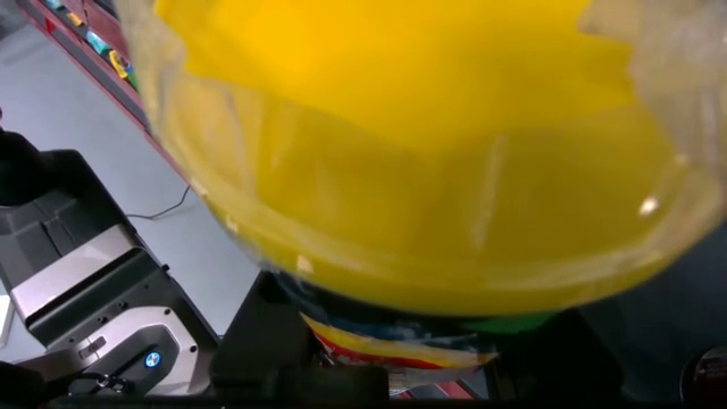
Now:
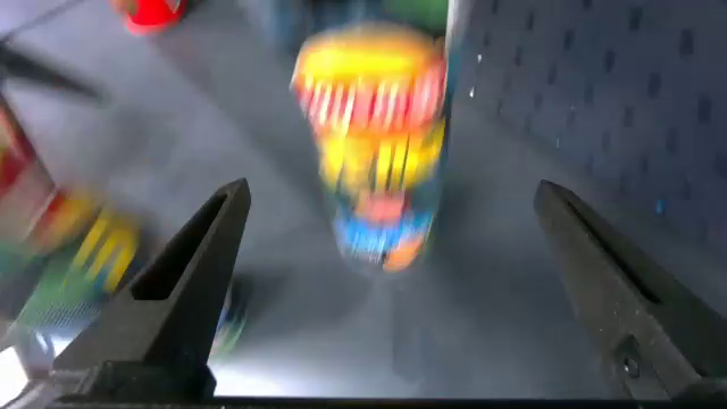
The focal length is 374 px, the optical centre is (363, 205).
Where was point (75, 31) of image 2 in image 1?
out of view
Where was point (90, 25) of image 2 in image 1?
out of view
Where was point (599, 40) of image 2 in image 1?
out of view
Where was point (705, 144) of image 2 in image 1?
out of view
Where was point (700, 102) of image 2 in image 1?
out of view
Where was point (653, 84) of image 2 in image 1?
out of view
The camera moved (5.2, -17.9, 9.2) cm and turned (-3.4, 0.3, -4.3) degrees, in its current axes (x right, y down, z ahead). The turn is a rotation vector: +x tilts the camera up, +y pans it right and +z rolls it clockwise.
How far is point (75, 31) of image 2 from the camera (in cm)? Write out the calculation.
In image 1: out of view, so can't triangulate
Estimated depth ≈ 39.3 cm
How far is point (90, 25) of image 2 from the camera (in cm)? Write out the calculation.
In image 1: out of view, so can't triangulate
Estimated depth ≈ 39.6 cm
